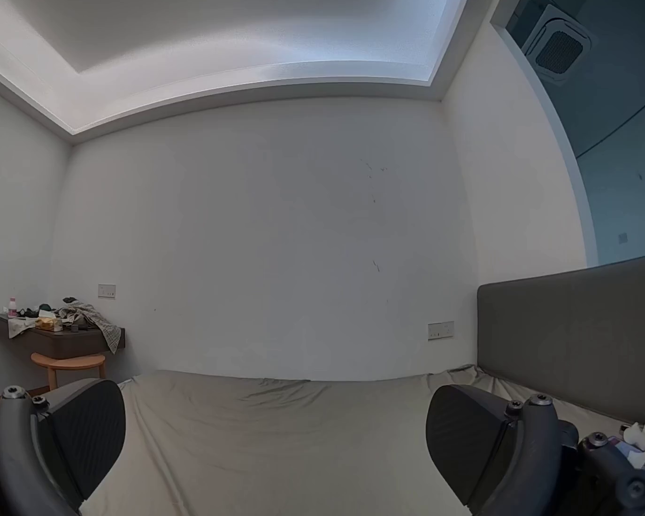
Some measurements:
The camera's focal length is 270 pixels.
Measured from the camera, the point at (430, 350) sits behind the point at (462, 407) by 4.6 ft.
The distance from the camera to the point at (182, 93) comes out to 5.3 ft.
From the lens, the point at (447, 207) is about 5.3 ft away.
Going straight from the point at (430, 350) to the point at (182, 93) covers 8.3 ft.
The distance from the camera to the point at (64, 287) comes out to 4.6 ft.
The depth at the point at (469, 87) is 4.4 ft.
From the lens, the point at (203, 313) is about 4.8 ft away.
